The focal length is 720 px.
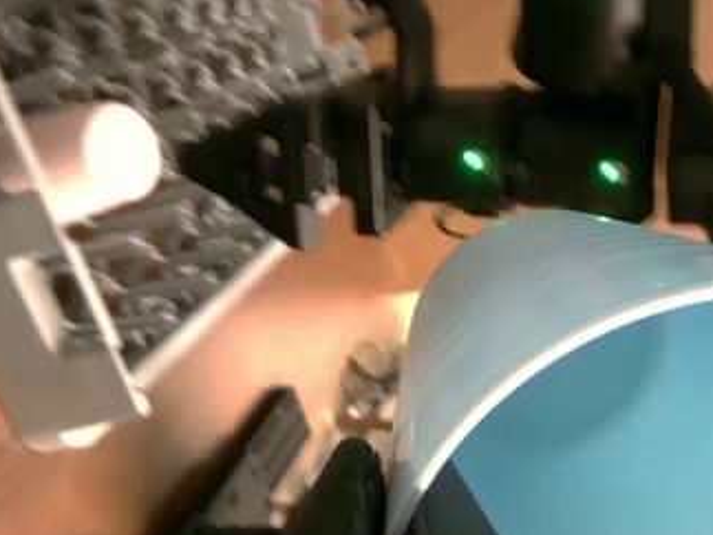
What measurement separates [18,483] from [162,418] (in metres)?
0.14

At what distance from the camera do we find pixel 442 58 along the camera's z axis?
2.909ft

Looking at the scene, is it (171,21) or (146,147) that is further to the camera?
(171,21)

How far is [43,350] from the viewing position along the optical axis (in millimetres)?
424

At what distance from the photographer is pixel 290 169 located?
30.4cm

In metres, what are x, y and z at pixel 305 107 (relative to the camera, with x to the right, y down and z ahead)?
(-0.021, -0.066, 0.291)

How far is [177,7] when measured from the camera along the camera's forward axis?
0.63m

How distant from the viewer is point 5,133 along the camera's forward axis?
14.89 inches

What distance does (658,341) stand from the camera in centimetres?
13.2

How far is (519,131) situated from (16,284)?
0.29m

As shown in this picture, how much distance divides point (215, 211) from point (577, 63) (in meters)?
0.43

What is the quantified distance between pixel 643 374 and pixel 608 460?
0.69 inches

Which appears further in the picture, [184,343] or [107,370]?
[184,343]

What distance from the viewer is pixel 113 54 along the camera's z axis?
54.9 cm

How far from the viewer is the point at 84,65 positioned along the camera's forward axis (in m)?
0.53

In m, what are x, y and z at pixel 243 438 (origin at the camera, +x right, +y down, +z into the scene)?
(-0.103, 0.157, 0.677)

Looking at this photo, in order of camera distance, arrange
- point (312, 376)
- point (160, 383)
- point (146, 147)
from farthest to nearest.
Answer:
point (312, 376) → point (160, 383) → point (146, 147)

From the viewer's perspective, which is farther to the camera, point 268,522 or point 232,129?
point 268,522

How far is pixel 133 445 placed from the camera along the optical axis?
0.55m

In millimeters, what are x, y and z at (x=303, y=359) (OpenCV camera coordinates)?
(-57, 99, 793)

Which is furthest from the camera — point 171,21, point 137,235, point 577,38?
point 171,21

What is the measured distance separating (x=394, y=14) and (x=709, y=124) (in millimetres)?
141
